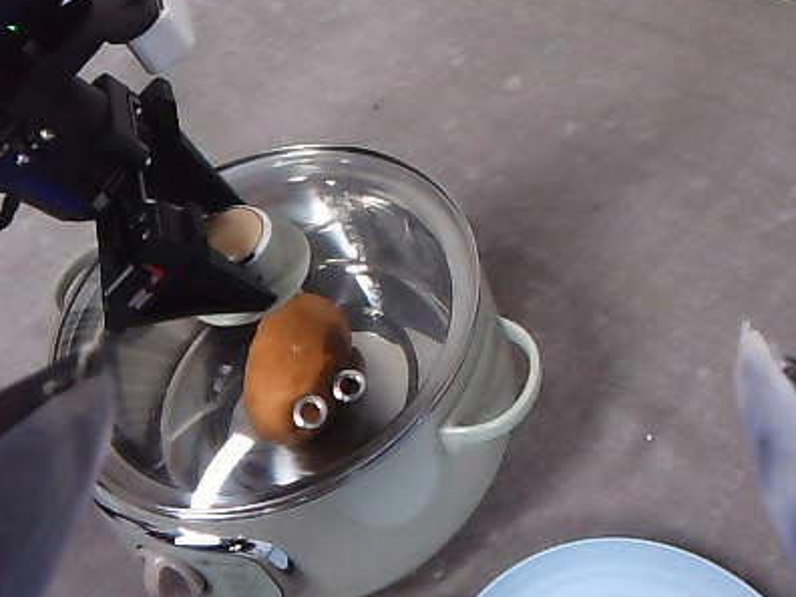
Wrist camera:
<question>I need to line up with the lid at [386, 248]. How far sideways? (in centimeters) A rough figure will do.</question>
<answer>Left by 3 centimeters</answer>
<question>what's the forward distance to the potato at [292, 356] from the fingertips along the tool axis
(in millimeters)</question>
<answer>Approx. 321 millimeters</answer>
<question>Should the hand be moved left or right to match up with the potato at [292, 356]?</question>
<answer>Left</answer>
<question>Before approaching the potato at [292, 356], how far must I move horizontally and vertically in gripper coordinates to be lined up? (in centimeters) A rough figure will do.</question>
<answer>Left by 8 centimeters and down by 19 centimeters</answer>
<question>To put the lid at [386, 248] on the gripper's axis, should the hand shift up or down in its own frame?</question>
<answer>Down</answer>
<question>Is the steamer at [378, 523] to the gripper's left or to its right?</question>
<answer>Left</answer>
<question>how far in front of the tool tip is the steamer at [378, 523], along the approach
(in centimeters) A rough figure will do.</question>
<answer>Approx. 24 centimeters</answer>
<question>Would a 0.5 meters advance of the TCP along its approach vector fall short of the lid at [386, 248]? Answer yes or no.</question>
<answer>No</answer>
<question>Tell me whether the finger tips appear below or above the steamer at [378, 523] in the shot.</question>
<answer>Above</answer>
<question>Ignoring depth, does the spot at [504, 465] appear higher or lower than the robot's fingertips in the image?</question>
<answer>Lower</answer>
